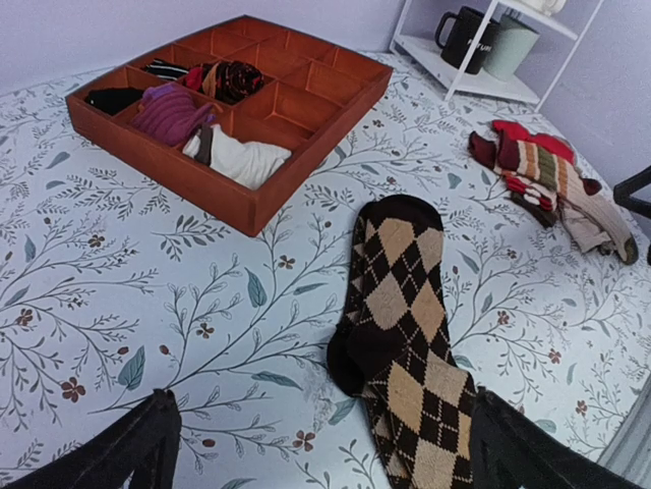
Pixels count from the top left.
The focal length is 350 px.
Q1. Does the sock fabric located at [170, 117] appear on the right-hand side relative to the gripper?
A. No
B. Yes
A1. A

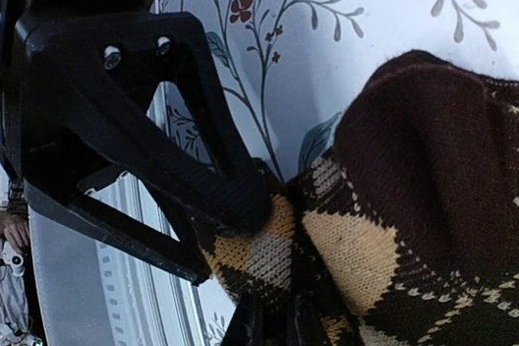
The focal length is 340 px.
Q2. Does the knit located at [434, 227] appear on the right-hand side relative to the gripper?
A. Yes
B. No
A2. A

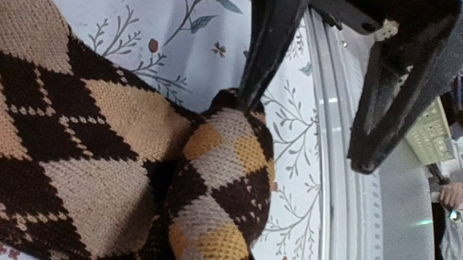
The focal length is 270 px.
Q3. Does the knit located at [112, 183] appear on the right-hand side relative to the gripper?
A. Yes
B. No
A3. B

